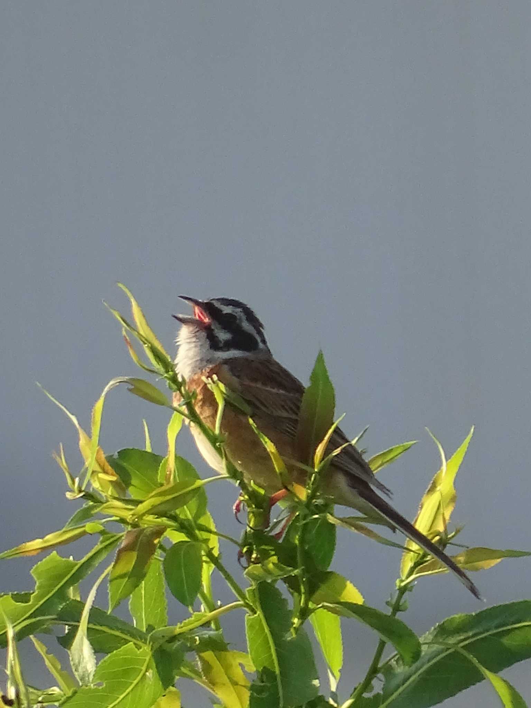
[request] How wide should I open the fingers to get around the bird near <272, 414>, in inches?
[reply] 2.0 in
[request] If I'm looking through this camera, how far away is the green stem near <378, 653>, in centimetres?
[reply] 41.2 cm
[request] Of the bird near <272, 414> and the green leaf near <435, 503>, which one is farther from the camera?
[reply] The bird
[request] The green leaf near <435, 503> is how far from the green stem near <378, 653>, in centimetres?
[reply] 5.5 cm
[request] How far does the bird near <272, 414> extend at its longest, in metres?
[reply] 0.175 m
